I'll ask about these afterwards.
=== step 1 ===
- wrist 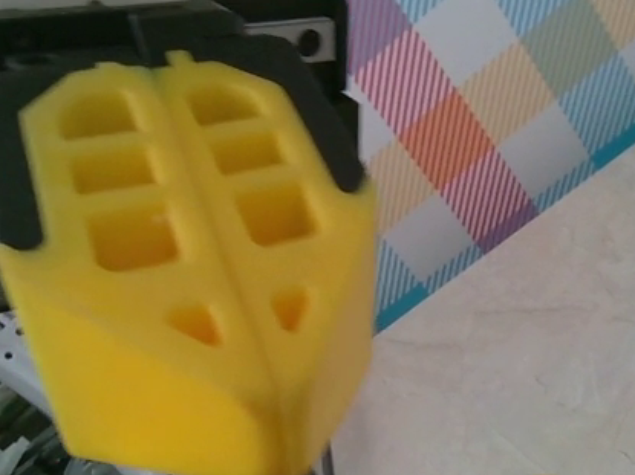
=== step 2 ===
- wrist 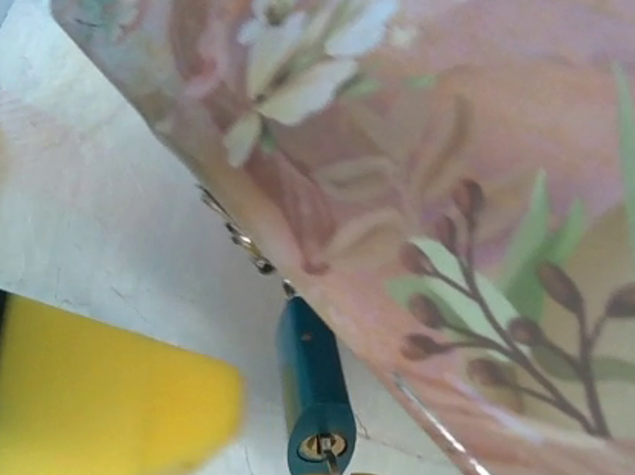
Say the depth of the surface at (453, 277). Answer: About 60 mm.
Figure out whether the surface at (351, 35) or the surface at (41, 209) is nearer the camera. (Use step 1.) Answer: The surface at (41, 209) is nearer the lens.
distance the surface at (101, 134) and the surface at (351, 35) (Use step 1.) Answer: Looks like 628 mm.
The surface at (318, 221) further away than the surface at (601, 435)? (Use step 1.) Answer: nope
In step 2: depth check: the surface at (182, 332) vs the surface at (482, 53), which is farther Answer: The surface at (182, 332) is farther.
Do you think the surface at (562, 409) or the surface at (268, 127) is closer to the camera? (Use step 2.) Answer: Should be the surface at (562, 409).
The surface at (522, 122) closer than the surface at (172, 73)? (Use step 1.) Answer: nope
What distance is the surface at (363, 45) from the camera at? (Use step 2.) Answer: The camera is 82 mm from the surface at (363, 45).
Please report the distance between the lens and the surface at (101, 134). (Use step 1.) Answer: It's about 92 mm away.
